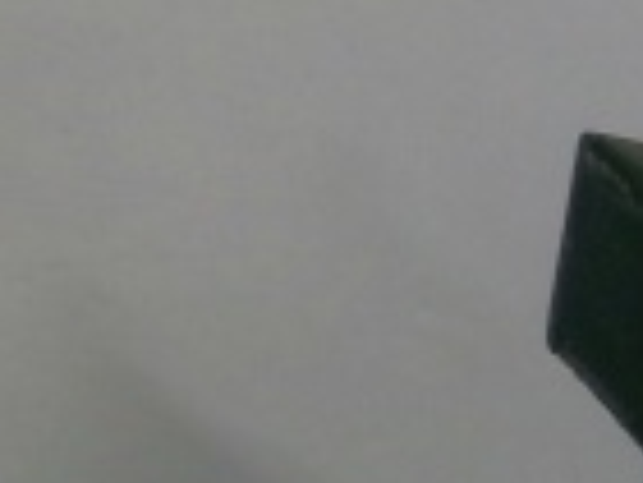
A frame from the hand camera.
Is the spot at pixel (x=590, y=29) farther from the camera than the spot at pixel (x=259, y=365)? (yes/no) yes
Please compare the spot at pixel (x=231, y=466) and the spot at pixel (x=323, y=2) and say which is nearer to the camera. spot at pixel (x=231, y=466)
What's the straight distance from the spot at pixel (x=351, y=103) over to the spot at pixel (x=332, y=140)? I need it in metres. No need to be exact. 0.01
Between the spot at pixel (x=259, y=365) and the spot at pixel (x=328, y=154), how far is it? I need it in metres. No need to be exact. 0.04
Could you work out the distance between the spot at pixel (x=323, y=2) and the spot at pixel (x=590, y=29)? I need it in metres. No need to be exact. 0.05
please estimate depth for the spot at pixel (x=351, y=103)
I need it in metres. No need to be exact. 0.18
